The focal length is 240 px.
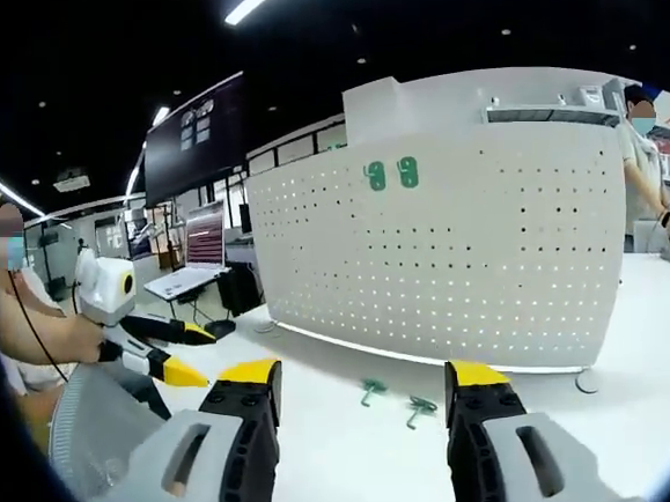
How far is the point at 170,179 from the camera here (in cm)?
76.2

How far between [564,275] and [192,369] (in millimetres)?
457

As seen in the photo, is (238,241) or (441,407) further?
(238,241)

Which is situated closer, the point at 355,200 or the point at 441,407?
the point at 441,407

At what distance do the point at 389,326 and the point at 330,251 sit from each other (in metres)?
0.168

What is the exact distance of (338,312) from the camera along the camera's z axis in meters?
0.462

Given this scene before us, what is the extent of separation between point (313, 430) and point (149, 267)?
4204 millimetres

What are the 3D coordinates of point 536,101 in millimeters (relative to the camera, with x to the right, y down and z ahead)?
(2133, -1657, 1592)

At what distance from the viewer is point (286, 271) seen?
0.526m

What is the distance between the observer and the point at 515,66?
1588 millimetres

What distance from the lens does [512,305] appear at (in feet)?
0.885

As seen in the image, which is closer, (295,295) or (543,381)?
(543,381)

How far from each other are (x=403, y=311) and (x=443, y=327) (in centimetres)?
7.2

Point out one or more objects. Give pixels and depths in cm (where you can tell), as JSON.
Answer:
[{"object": "pegboard", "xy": [497, 253], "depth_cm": 27.1}, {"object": "white table", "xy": [623, 345]}]

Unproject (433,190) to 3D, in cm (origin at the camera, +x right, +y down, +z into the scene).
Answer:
(13.2, -8.3, 30.6)

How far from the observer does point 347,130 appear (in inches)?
113.96

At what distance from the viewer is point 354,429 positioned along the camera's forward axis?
0.846 ft

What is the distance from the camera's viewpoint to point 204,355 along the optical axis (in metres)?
0.472
